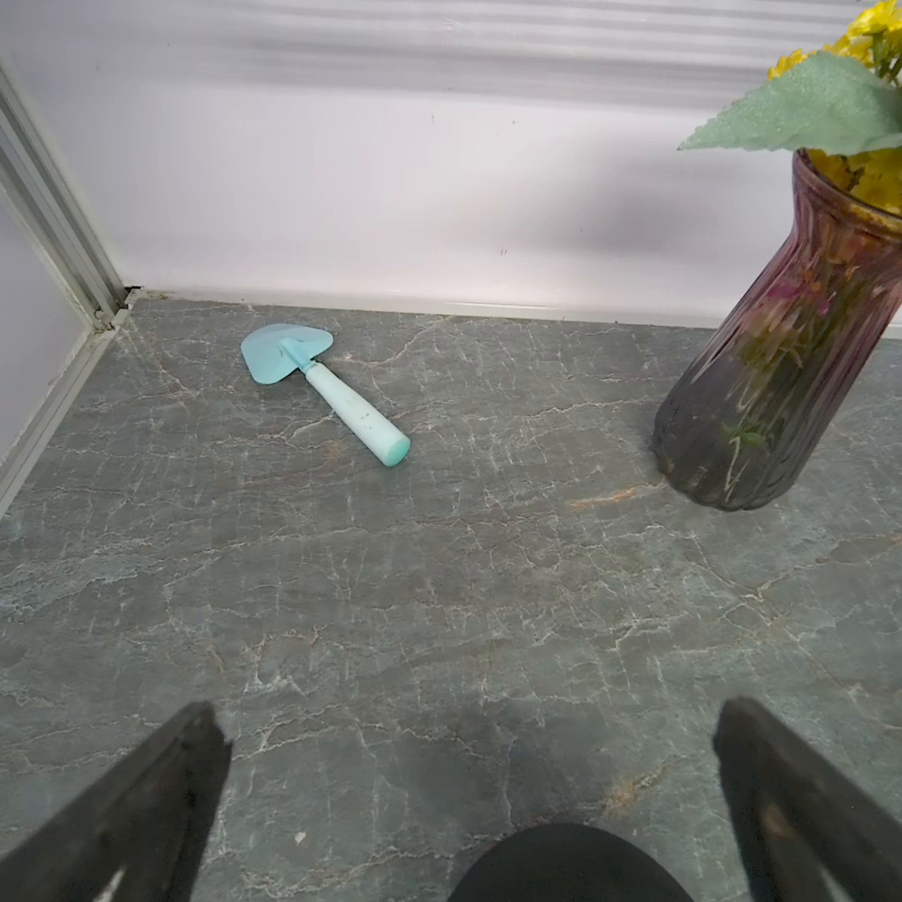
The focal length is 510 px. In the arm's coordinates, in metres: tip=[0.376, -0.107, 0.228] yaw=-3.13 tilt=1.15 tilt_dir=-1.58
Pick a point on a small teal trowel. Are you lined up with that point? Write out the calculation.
Small teal trowel: pixel (327, 392)
Spot straight below the gripper: (440, 830)
Offset right in the picture: about -0.095 m
Offset up in the picture: about 0.260 m
Picture right, in the arm's axes = (cos(yaw), sin(yaw)) = (cos(-3.13), sin(-3.13)) = (-1.000, -0.012)
Picture up, in the arm's axes = (-sin(yaw), cos(yaw)) = (0.012, -1.000)
Move = offset right * picture right + offset up * picture up = -0.095 * (-1.000, -0.012) + 0.260 * (0.012, -1.000) = (0.098, -0.259) m
Target = tip + move = (0.376, -0.107) + (0.098, -0.259) = (0.474, -0.366) m
Length of the move = sqrt(0.098^2 + (-0.259)^2) = 0.277 m
Lined up (within 0.02 m)? 0.277 >= 0.02, so no
